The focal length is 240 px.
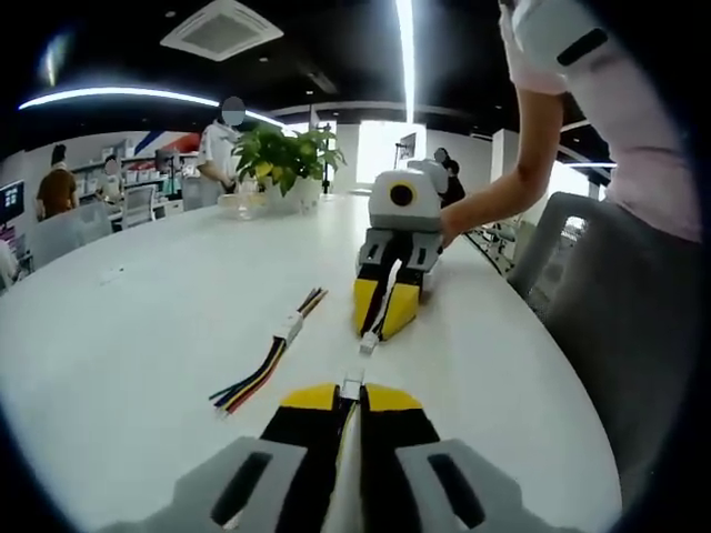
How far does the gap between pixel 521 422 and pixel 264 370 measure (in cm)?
16.1

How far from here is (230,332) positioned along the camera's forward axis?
0.16 meters

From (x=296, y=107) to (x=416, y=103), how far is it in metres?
2.66

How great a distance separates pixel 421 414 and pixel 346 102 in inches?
210.95

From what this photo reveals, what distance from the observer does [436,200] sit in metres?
0.21

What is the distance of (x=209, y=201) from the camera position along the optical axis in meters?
1.27

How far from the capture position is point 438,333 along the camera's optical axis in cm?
17.9

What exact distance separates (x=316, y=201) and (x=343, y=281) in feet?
1.79

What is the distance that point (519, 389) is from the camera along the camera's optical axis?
0.377 feet

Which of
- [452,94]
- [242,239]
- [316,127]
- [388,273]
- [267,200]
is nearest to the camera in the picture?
[388,273]

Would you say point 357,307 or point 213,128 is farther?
point 213,128

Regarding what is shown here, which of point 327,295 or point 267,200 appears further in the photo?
point 267,200

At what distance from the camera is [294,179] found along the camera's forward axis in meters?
0.66

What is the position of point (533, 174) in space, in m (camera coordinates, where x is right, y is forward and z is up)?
(0.298, 0.271, 0.168)

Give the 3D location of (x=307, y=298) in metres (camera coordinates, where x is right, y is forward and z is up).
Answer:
(-0.043, 0.218, -0.020)

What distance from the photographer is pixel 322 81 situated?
10.648 ft

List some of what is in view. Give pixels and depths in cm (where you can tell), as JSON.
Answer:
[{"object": "white tabletop", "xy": [133, 333]}, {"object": "small white plug", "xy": [351, 386], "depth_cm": 12.2}]

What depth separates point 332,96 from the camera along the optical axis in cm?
385.2
